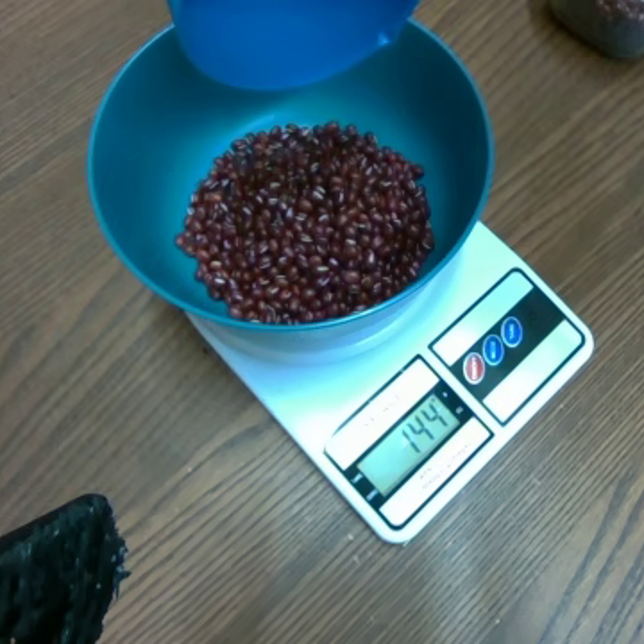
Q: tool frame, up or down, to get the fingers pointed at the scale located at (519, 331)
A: In gripper coordinates, pointing straight at the scale located at (519, 331) requires the gripper to move down.
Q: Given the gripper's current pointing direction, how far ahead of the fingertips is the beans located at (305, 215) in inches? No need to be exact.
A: Counting only the direction the gripper points, the beans located at (305, 215) are ahead of the jaw tips by 8 inches.
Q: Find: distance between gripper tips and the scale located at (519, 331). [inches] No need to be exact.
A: The distance from the fingertips to the scale located at (519, 331) is 9 inches.
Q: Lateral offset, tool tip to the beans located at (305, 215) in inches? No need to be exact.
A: The horizontal offset in the image from the tool tip to the beans located at (305, 215) is 2 inches to the left.
